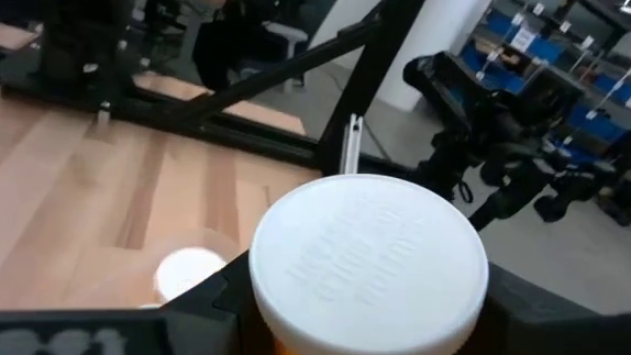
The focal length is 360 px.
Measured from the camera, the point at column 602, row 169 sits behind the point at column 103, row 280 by twenty-one centimetres.
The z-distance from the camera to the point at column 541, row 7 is three hundred sixty-eight centimetres.
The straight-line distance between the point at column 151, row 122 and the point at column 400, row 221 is forty-eight centimetres.
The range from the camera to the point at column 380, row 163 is sixty-six centimetres.
